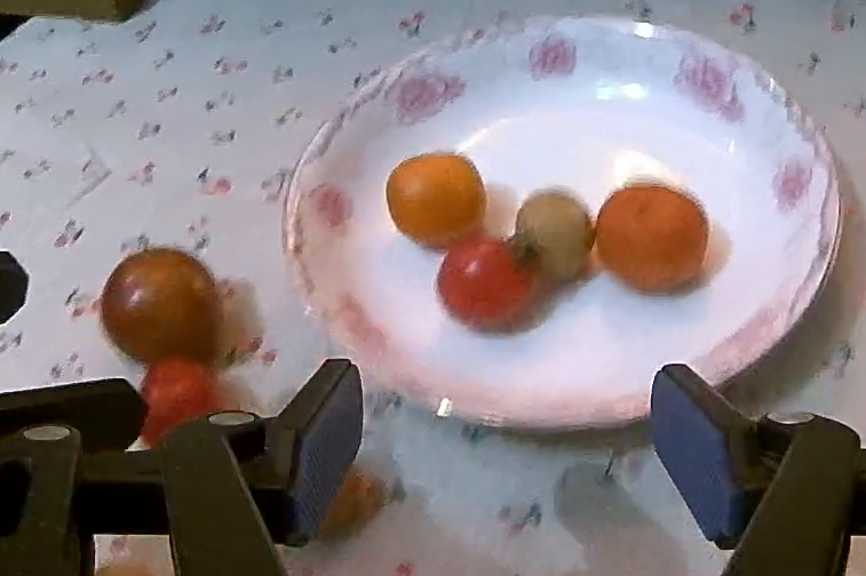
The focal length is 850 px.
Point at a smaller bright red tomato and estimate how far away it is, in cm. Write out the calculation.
Location: (487, 290)
Edges: (456, 243), (510, 324)
Span in pixels = √((510 - 456)² + (324 - 243)²) = 97 px
True span ≈ 2.9 cm
Depth = focal length × true span / span in pixels = 850 × 2.9 / 97 = 25.4 cm
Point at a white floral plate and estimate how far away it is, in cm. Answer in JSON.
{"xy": [582, 105], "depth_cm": 32.4}
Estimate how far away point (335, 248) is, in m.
0.272
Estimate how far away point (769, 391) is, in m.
0.236
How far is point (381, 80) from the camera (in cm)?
31.3
